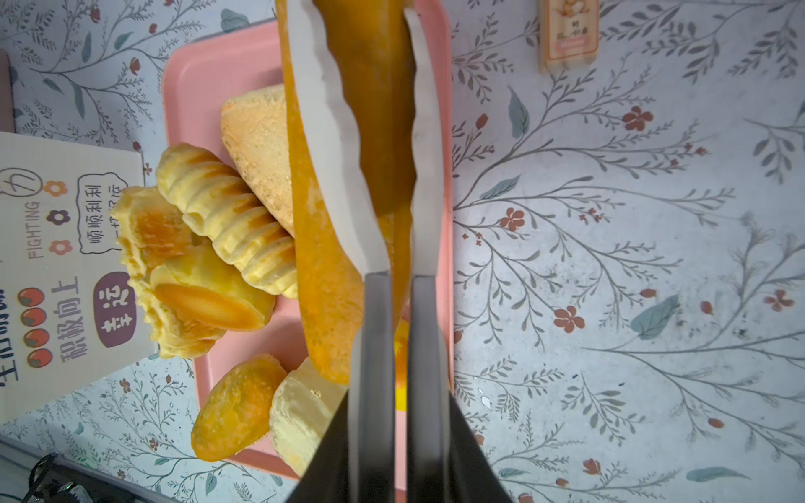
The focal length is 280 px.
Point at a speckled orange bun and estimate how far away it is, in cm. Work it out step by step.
Position in the image: (233, 416)
Edges: (218, 460), (260, 354)
Span in pixels = √((260 − 218)² + (460 − 354)²) = 114 px
Physical span ≈ 9.0 cm
Depth = focal length × physical span / span in pixels = 280 × 9.0 / 114 = 22.1 cm
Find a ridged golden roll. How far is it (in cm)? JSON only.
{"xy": [199, 184], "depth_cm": 20.2}
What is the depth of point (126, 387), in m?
0.355
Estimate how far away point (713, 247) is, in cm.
16.9
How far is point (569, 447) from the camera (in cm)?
20.7
